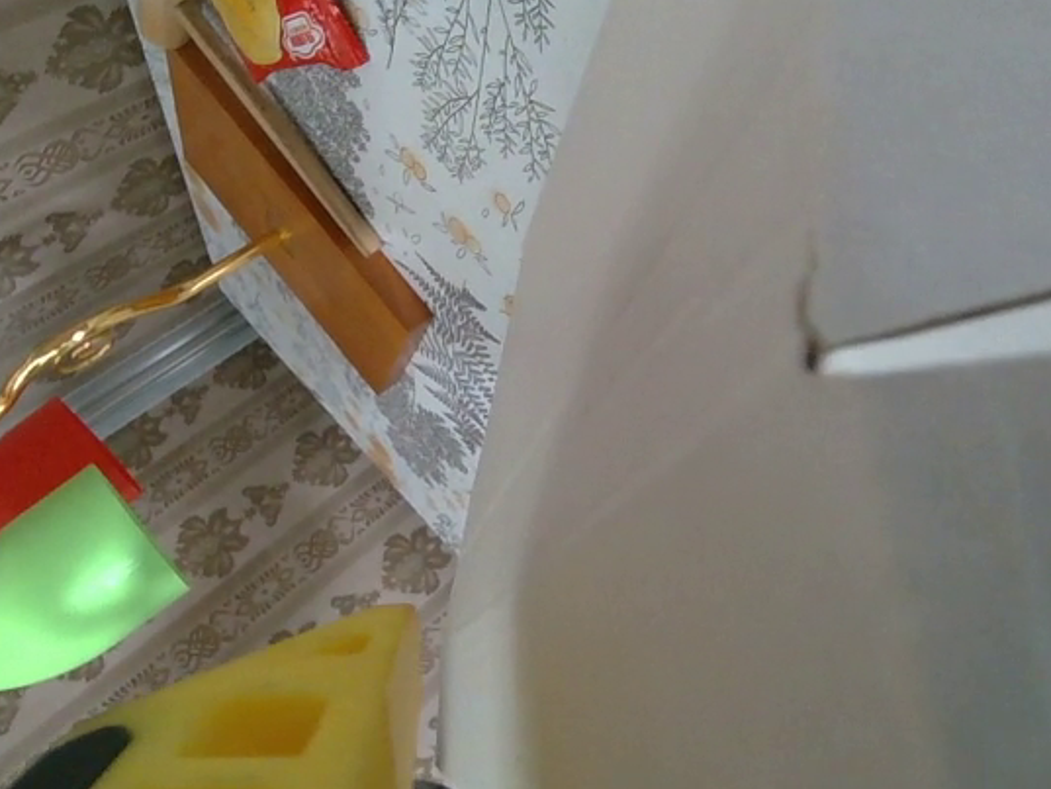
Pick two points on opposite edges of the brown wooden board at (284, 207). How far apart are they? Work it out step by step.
True size ≈ 21.3 cm
Endpoints: (170, 67), (408, 358)
Apparent size = sqrt((408 - 170)^2 + (358 - 67)^2) = 376 px
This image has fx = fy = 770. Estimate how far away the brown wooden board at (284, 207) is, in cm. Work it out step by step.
Distance from the camera = focal length * true size / apparent size = 770 * 21.3 / 376 = 43.6 cm
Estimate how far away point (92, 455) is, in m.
0.457
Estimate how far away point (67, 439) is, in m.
0.456
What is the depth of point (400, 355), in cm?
42.9
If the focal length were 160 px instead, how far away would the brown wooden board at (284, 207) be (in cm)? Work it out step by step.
Distance from the camera = focal length * true size / apparent size = 160 * 21.3 / 376 = 9.1 cm
